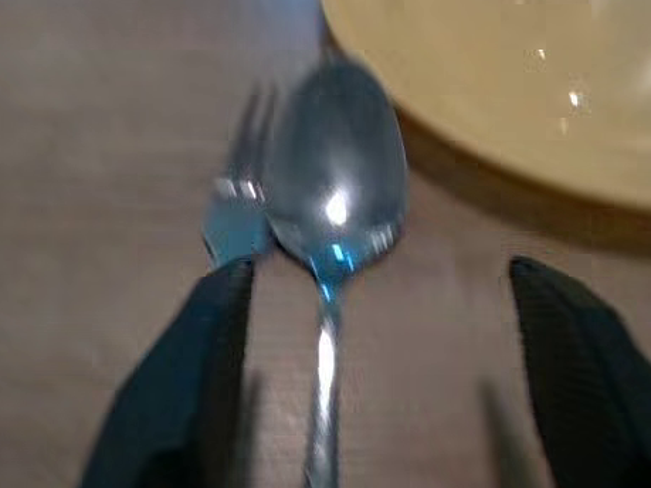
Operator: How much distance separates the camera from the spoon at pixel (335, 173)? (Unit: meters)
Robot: 0.133 meters
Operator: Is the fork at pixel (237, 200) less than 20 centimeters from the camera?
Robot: Yes
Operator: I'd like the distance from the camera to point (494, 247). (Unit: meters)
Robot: 0.136 meters
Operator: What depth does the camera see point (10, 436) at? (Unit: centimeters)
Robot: 10.7 centimeters
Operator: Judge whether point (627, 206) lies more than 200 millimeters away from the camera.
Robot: No
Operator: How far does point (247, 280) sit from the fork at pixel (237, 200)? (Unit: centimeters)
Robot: 3.4 centimeters
